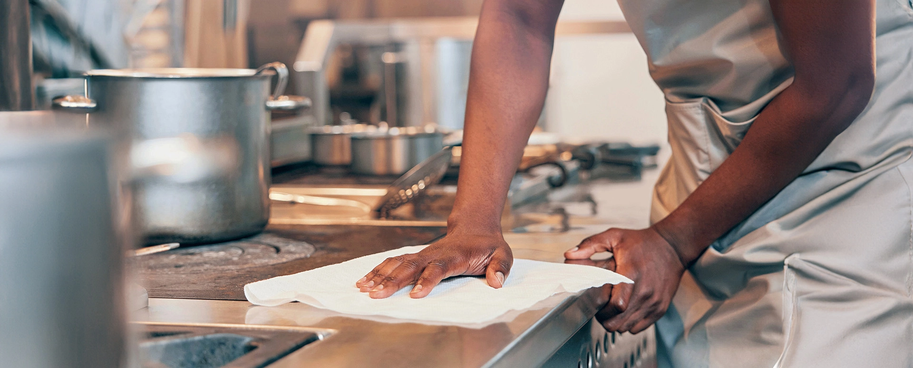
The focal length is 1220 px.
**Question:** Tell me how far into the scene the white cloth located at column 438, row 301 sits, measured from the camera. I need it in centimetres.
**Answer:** Estimated at 118.4 centimetres.

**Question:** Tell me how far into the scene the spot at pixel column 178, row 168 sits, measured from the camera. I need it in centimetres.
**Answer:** Estimated at 144.7 centimetres.

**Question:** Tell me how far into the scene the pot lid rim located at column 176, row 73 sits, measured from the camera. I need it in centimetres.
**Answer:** Estimated at 151.0 centimetres.

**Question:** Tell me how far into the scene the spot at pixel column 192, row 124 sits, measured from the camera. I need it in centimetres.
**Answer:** Estimated at 145.1 centimetres.

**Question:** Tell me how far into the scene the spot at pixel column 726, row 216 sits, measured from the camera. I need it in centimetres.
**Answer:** Estimated at 146.3 centimetres.

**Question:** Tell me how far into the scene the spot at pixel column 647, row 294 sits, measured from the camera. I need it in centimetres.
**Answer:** Estimated at 141.5 centimetres.

